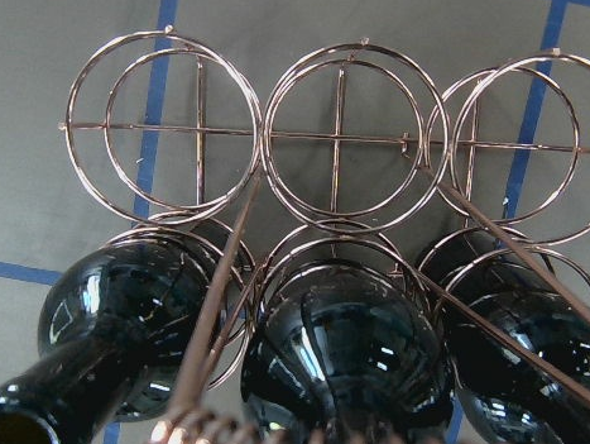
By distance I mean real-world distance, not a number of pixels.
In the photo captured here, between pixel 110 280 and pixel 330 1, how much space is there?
22.8 cm

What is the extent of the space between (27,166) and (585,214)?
36.8 centimetres

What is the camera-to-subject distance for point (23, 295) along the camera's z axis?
39.9cm

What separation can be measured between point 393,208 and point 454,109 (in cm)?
7.3

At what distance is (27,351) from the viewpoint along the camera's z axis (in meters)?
0.406

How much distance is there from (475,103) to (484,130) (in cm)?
1.9

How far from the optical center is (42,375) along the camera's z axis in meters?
0.156

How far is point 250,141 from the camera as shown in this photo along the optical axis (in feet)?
1.241

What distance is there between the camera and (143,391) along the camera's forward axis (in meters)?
0.214

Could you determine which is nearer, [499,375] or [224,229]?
[499,375]

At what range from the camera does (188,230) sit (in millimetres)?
299

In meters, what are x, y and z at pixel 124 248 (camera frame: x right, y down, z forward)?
(-0.072, 0.011, 0.250)

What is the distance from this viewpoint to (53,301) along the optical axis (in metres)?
0.228

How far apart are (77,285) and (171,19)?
8.05 inches

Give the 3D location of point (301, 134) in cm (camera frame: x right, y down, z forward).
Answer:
(0.4, -5.5, 37.4)

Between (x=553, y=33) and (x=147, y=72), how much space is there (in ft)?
0.840

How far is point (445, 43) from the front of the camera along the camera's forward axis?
366 millimetres

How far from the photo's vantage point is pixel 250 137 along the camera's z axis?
378 mm

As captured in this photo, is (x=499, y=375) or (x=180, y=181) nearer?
(x=499, y=375)

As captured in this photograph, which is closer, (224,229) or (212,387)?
(224,229)

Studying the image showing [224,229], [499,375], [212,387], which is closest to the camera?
[499,375]

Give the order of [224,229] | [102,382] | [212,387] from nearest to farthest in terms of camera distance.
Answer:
1. [102,382]
2. [224,229]
3. [212,387]

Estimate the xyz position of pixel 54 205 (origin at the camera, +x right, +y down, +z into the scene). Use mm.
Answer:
(-157, -11, 389)
